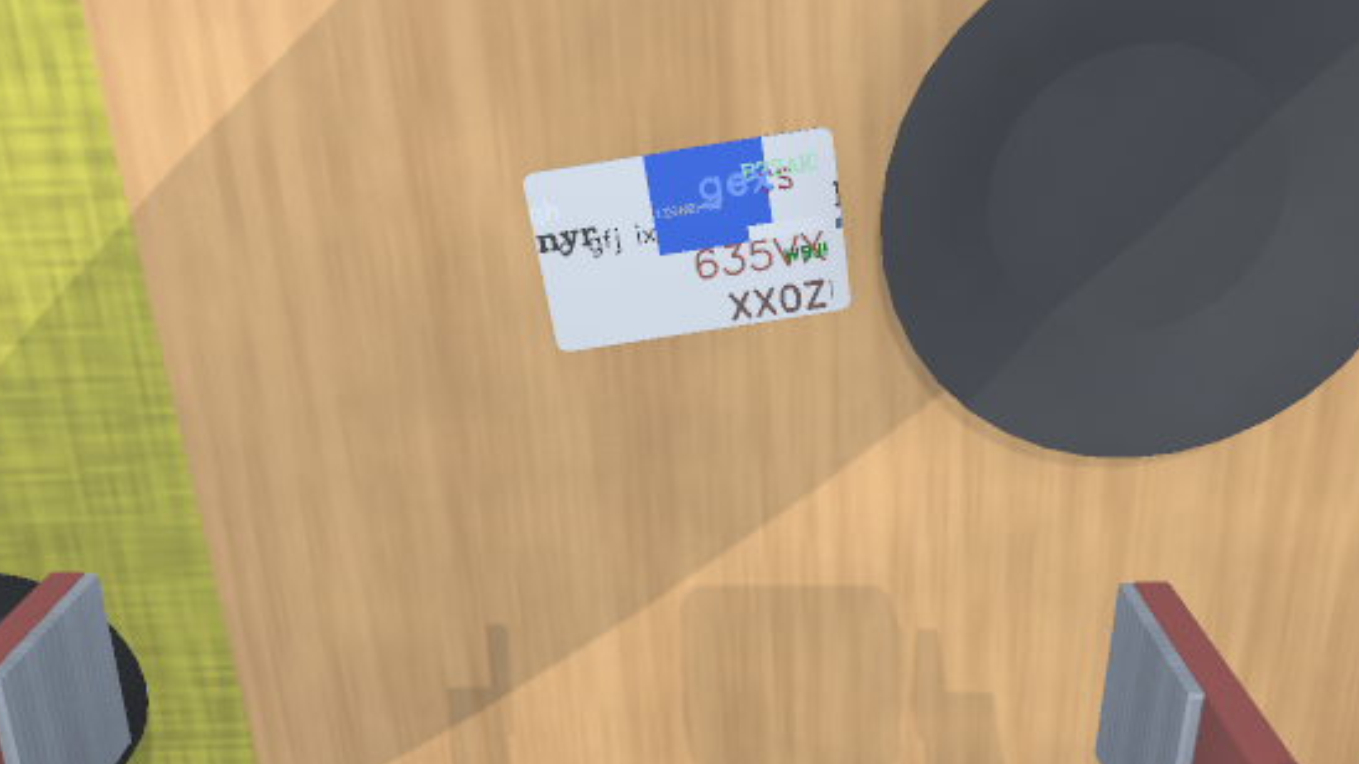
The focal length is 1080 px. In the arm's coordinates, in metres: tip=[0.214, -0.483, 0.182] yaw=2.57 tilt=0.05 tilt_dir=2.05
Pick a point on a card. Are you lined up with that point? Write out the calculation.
Card: at (690, 239)
Going straight down, the gripper lands at: (636, 192)
Offset right in the image ≈ 0.015 m
Offset up in the image ≈ -0.014 m
Image right, in the arm's axes = (cos(yaw), sin(yaw)) = (cos(2.57), sin(2.57)) = (-0.841, 0.541)
Image up, in the arm's axes = (-sin(yaw), cos(yaw)) = (-0.541, -0.841)
Move = offset right · image right + offset up · image up = 0.015 · (-0.841, 0.541) + (-0.014) · (-0.541, -0.841) = (-0.005, 0.020) m
New position = tip + move = (0.214, -0.483) + (-0.005, 0.020) = (0.209, -0.463) m
Length of the move = √((-0.005)² + 0.020²) = 0.021 m
Lined up (within 0.02 m)? 0.021 ≥ 0.02, so no
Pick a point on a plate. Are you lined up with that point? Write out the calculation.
Plate: at (1161, 184)
Going straight down, the gripper lands at: (636, 192)
Offset right in the image ≈ 0.145 m
Offset up in the image ≈ 0.002 m
Image right, in the arm's axes = (cos(yaw), sin(yaw)) = (cos(2.57), sin(2.57)) = (-0.841, 0.541)
Image up, in the arm's axes = (-sin(yaw), cos(yaw)) = (-0.541, -0.841)
Move = offset right · image right + offset up · image up = 0.145 · (-0.841, 0.541) + 0.002 · (-0.541, -0.841) = (-0.123, 0.077) m
New position = tip + move = (0.214, -0.483) + (-0.123, 0.077) = (0.091, -0.406) m
Length of the move = √((-0.123)² + 0.077²) = 0.145 m
Lined up (within 0.02 m)? 0.145 ≥ 0.02, so no
